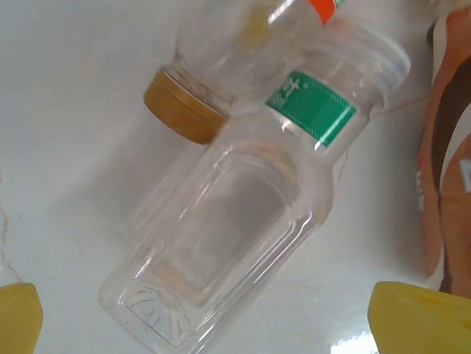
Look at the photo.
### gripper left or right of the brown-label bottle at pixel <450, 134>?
left

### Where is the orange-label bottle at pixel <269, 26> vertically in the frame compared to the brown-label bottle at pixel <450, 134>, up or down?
up

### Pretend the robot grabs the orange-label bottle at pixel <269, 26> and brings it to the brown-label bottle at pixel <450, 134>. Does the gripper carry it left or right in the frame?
right

